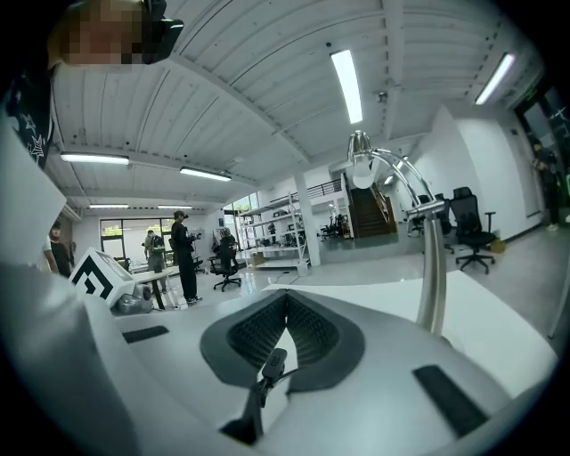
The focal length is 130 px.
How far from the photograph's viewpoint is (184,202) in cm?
406.1

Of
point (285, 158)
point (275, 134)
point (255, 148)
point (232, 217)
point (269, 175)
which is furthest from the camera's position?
point (232, 217)

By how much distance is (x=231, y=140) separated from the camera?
6.991ft

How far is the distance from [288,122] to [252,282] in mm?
3229

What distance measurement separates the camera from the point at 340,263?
118.39 inches

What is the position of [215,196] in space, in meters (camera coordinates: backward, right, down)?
(-4.500, -2.606, -1.031)

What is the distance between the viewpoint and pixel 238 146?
234.4 cm

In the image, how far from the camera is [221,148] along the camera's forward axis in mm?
2268

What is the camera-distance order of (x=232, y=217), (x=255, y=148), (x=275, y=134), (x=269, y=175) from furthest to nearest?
(x=232, y=217) → (x=269, y=175) → (x=255, y=148) → (x=275, y=134)

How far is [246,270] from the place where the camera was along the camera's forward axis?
3.931 m

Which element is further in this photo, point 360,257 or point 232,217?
point 232,217

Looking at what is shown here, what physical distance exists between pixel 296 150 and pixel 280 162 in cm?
79.5

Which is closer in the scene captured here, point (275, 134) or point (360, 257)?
point (275, 134)

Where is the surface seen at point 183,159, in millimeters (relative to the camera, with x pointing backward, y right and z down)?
(-2235, -2137, -1348)

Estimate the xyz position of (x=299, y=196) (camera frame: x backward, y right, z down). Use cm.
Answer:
(-347.9, 33.6, -74.6)

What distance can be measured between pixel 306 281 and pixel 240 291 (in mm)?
1282

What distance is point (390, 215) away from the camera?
12.677 ft

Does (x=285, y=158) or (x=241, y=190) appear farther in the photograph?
(x=241, y=190)

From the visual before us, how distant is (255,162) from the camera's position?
3058mm

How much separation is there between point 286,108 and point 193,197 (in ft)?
12.952

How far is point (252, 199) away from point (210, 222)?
2016 millimetres

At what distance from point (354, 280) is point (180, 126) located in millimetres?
3695

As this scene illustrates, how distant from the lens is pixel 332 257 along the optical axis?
337.4cm
